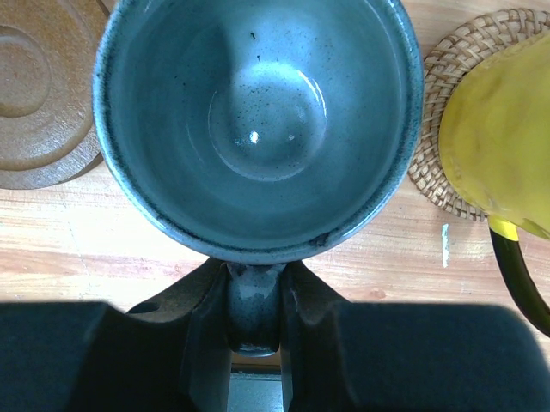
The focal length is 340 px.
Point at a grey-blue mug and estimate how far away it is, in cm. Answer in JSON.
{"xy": [259, 120], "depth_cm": 12.5}
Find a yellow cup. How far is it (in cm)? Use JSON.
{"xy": [495, 124], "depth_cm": 12.0}
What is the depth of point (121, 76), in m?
0.084
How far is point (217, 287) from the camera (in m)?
0.098
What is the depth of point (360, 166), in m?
0.103
